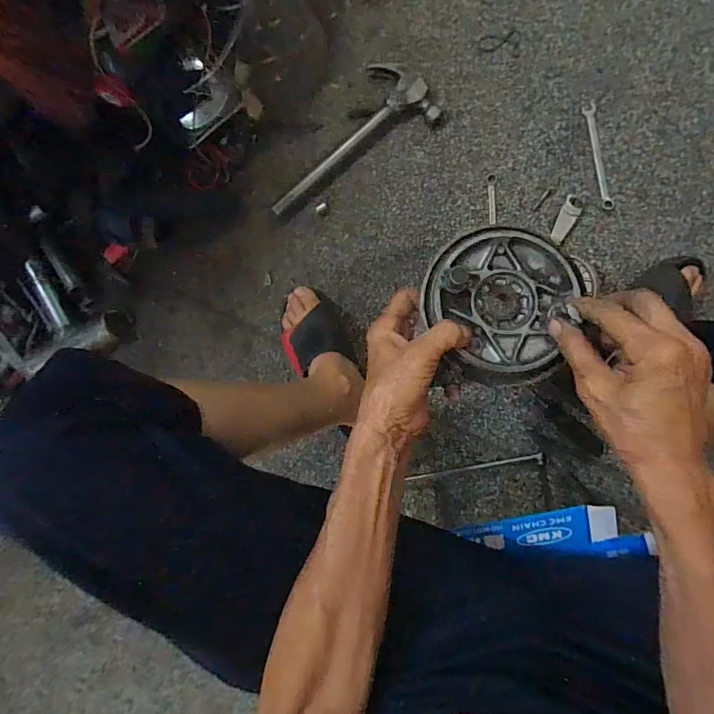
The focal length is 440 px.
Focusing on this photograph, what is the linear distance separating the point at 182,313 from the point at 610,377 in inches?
24.67

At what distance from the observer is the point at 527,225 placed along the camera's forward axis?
0.617 m

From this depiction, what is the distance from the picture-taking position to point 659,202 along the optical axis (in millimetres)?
603

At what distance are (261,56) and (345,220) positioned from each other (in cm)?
28.1

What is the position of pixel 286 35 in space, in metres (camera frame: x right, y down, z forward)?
(-0.109, -0.495, 0.622)

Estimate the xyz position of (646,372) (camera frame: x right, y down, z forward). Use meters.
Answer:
(0.174, 0.008, 0.262)

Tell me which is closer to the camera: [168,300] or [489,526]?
[489,526]

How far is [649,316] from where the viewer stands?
0.919 ft

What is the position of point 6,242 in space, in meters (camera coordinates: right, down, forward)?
(-0.528, -0.175, 0.651)

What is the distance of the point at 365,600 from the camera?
32.1cm

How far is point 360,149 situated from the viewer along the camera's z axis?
62.7 centimetres

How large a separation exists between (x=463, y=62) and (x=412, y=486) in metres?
0.644

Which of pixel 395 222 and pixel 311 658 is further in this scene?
pixel 395 222

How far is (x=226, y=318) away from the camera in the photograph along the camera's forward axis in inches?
27.56

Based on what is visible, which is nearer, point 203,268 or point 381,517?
point 381,517

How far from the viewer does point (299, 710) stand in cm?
30.3

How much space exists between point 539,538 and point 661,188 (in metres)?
0.518

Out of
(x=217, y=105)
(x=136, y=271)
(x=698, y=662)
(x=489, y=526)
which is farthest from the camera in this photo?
(x=136, y=271)

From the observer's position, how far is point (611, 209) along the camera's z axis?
23.91 inches

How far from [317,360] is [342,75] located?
17.17 inches

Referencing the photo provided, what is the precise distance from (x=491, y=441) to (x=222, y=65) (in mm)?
693

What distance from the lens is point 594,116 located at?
59.7 cm

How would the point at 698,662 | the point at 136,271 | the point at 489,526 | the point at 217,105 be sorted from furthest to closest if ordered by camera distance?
the point at 136,271, the point at 217,105, the point at 489,526, the point at 698,662
